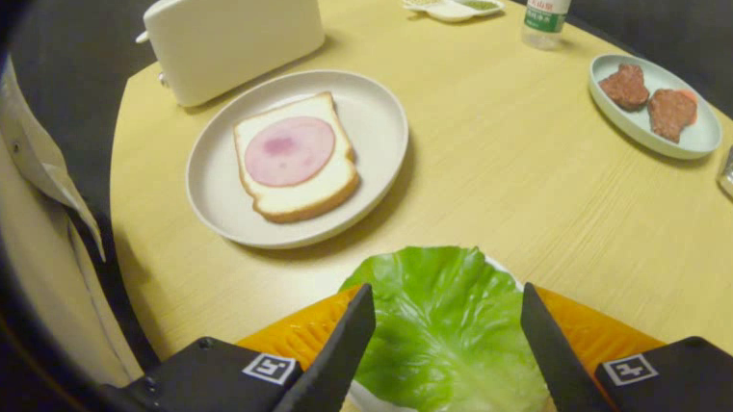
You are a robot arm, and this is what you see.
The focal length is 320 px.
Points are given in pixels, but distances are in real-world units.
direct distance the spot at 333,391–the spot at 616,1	719 mm
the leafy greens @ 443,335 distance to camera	154 mm
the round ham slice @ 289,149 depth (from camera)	263 mm
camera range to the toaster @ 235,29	294 mm
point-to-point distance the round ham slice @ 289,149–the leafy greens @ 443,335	201 mm
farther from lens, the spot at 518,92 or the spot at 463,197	the spot at 518,92
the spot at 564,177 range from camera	243 mm
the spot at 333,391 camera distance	90 mm
